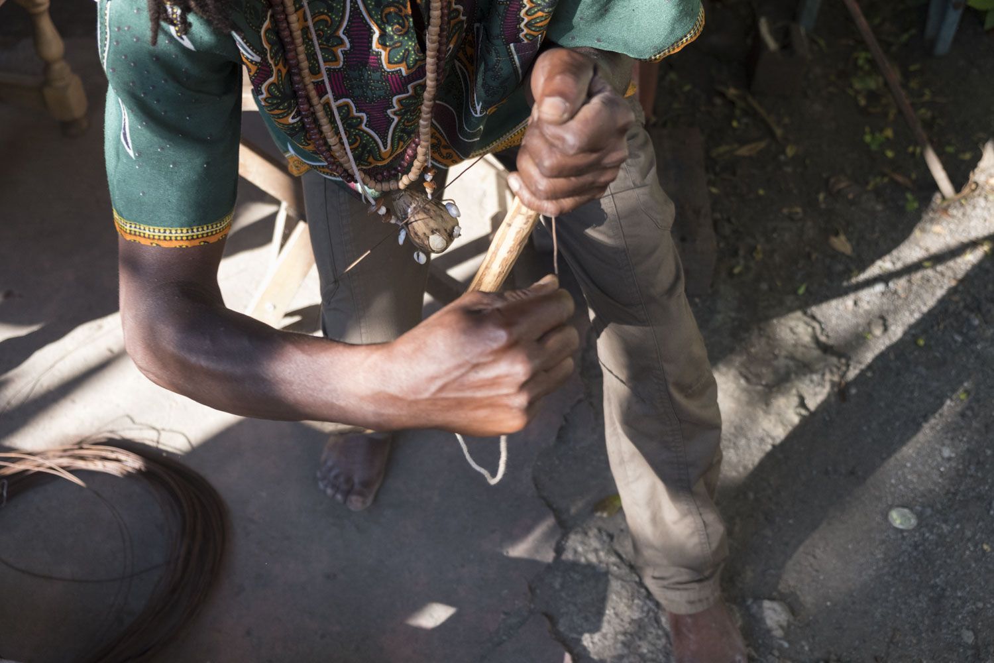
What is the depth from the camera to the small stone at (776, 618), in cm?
204.1
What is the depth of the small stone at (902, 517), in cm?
218.0
